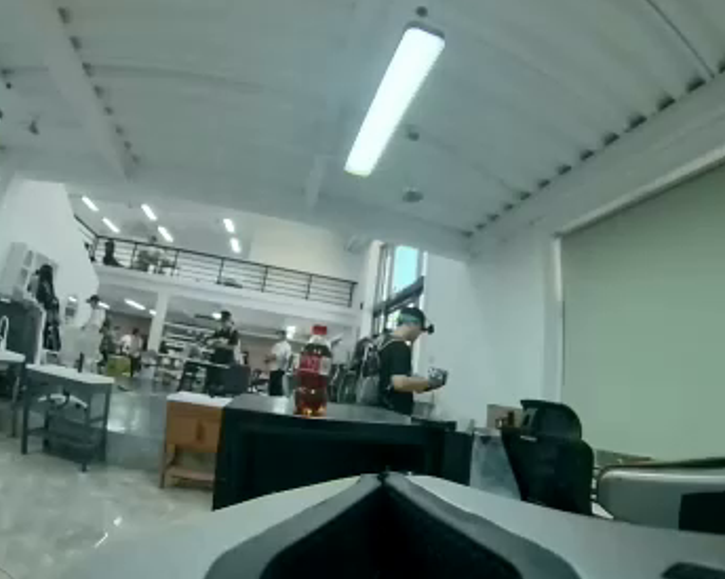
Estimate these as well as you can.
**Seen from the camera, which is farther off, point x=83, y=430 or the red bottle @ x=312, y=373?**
Point x=83, y=430.

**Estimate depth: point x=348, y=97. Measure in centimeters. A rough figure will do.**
Approximately 194 cm.

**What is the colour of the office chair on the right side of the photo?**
Black

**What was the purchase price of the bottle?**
The purchase price of the bottle cannot be determined from the photo.

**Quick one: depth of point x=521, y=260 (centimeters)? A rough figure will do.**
Approximately 280 cm.

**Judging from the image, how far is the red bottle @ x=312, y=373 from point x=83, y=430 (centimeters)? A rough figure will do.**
Approximately 290 cm.

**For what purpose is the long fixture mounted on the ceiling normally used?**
Lighting the room

